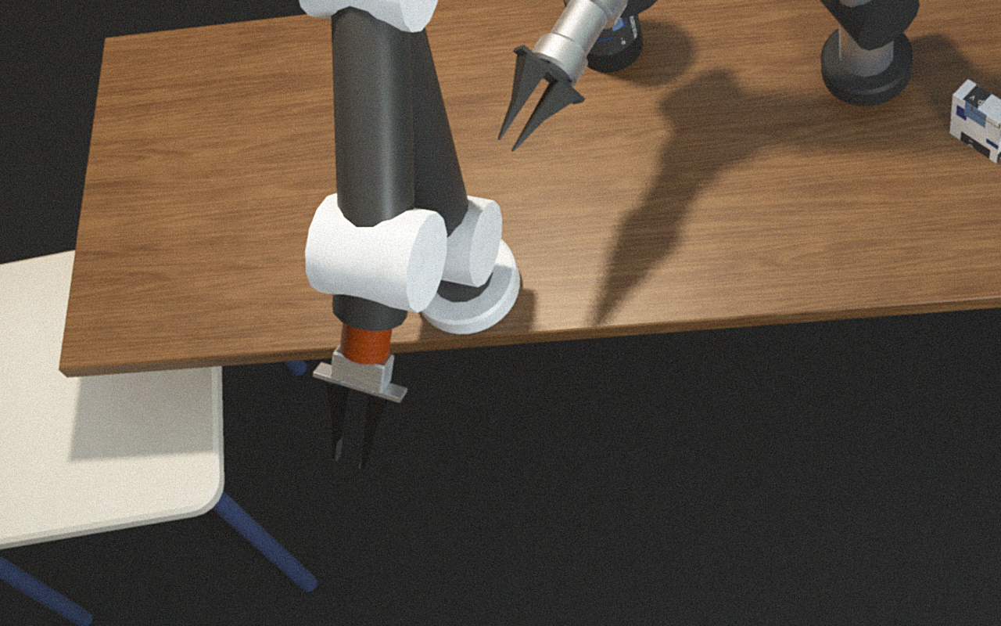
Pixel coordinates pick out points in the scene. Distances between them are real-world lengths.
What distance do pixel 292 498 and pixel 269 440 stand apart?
0.116 m

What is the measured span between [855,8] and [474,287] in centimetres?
55.4

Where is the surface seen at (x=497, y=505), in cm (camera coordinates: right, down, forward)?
(-0.4, 30.5, 258.0)

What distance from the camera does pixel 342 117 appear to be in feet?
5.229

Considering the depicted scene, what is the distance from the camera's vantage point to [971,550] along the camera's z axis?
2.397m

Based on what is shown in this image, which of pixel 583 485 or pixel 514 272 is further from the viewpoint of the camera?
pixel 583 485

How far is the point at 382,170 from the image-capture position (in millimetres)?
1595

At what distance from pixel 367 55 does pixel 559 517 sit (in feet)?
3.792

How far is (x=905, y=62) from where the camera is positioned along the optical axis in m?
2.011

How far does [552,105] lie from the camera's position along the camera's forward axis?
1.813m

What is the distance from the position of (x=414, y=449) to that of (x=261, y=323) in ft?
2.070

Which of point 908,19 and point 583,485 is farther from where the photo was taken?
point 583,485

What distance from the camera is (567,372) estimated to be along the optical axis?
2.654 metres

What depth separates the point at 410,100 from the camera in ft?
5.273

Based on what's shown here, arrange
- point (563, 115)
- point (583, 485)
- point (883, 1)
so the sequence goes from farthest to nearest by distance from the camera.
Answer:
1. point (583, 485)
2. point (563, 115)
3. point (883, 1)

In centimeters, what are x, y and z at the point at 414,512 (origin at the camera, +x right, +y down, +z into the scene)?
(-13.8, 32.0, 260.3)

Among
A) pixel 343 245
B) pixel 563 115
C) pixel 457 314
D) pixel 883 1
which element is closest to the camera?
pixel 343 245

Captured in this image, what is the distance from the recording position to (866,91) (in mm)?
2007

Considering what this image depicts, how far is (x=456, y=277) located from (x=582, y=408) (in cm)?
78.1

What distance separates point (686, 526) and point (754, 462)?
0.478 ft

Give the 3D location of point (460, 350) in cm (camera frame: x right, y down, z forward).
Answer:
(-6.7, 6.3, 271.1)

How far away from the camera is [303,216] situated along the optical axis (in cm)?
213.7
